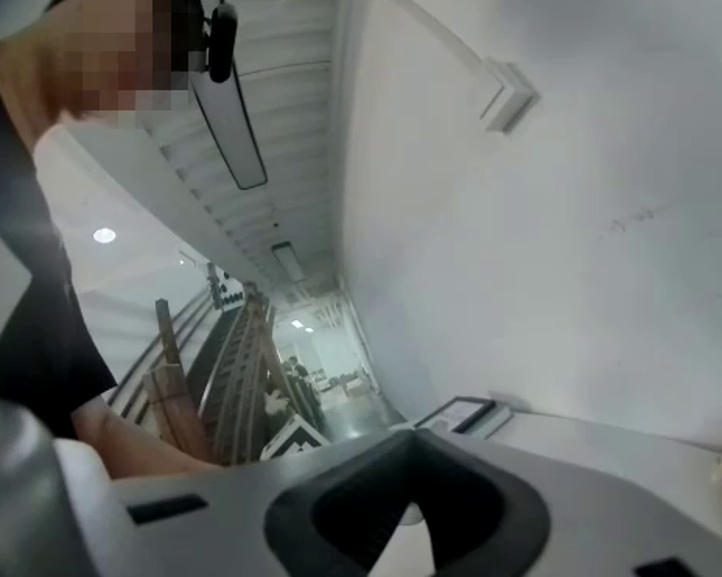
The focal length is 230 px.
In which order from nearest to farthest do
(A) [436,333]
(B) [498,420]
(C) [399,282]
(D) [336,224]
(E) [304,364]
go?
(B) [498,420] → (A) [436,333] → (C) [399,282] → (D) [336,224] → (E) [304,364]

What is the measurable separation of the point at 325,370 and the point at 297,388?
1.317m

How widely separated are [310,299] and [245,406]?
11.257 ft

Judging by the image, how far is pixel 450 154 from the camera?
0.480 meters

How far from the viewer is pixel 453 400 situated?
587 millimetres

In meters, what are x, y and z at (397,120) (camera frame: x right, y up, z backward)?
(0.093, 0.529, -0.659)

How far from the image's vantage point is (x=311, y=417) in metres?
3.374

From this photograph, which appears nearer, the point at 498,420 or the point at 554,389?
the point at 554,389

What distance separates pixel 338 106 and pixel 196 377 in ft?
12.496

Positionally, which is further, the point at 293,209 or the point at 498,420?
the point at 293,209

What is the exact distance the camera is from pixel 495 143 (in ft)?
1.140

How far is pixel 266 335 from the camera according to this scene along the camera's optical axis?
307.8cm

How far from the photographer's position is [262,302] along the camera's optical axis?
11.562 feet

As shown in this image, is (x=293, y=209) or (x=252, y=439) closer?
(x=252, y=439)

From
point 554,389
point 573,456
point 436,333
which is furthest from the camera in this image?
point 436,333

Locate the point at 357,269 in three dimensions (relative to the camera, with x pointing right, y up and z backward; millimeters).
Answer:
(-37, 170, -2151)

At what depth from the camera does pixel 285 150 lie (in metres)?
1.737

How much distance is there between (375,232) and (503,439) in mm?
1084

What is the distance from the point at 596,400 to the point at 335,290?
501.0 centimetres

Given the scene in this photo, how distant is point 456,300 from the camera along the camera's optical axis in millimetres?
651

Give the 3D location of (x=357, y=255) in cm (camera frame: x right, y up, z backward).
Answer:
(-3.5, 26.8, -194.5)

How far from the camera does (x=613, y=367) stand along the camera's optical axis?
0.697 feet

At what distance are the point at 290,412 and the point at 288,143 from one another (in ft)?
8.411
